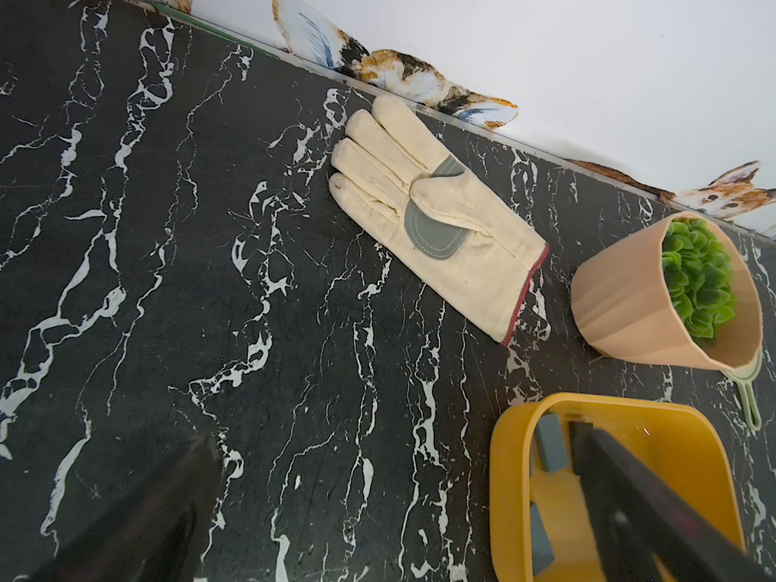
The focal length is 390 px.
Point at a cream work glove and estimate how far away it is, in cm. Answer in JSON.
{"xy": [413, 196], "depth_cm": 38.1}
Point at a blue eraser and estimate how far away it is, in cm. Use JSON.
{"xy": [548, 432], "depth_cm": 36.5}
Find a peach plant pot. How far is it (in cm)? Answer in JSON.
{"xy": [624, 314], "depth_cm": 36.2}
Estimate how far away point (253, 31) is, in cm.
39.9
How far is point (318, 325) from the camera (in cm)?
32.3
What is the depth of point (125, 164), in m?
0.303
